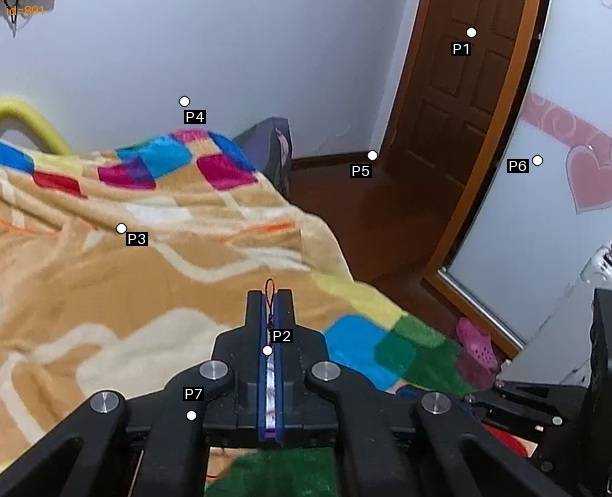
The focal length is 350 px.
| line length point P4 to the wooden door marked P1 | 1514 millimetres |
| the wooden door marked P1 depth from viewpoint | 1467 millimetres |
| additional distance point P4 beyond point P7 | 1266 millimetres |
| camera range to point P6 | 946 millimetres |
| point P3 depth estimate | 525 millimetres |
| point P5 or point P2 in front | Point P2 |
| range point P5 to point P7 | 2396 millimetres |
